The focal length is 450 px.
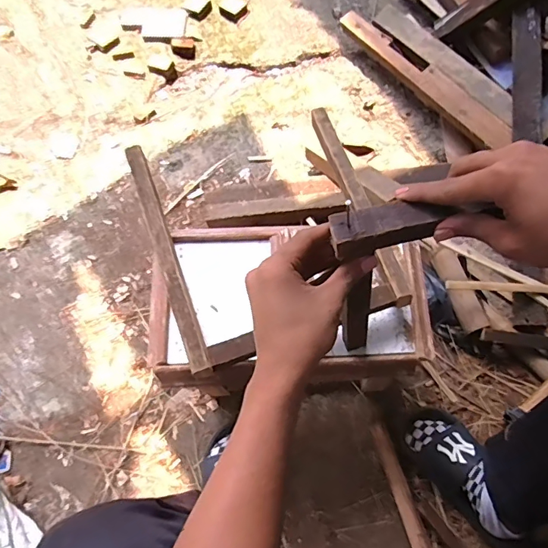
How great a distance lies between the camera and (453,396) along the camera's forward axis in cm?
79.7

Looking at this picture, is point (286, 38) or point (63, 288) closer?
point (63, 288)

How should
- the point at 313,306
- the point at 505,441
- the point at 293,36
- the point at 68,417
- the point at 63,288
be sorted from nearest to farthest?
the point at 313,306
the point at 505,441
the point at 68,417
the point at 63,288
the point at 293,36

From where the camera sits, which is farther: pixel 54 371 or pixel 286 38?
pixel 286 38

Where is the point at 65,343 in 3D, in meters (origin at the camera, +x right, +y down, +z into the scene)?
(-0.412, 0.148, 0.958)

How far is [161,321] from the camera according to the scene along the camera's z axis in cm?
62.1

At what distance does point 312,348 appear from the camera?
34.0cm

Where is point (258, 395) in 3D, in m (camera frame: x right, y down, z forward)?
(-0.010, 0.092, 0.330)

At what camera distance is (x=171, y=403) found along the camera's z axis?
0.875m

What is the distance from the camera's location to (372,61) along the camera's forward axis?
3.912 ft

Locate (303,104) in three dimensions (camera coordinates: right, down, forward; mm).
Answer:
(83, -414, 1159)

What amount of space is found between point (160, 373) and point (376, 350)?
11.20 inches

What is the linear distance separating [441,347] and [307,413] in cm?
29.8

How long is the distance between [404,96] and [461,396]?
75.9 cm

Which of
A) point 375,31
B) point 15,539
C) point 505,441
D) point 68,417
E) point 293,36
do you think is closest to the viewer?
point 505,441

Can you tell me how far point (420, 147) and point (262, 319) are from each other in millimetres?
877

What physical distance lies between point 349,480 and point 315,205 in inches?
21.86

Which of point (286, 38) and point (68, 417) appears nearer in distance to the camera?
point (68, 417)

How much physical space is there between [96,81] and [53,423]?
870 mm

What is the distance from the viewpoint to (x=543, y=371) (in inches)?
30.26

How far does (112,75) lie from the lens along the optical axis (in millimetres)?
1288

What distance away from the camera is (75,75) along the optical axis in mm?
1306

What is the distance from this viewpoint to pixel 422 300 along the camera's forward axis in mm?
604
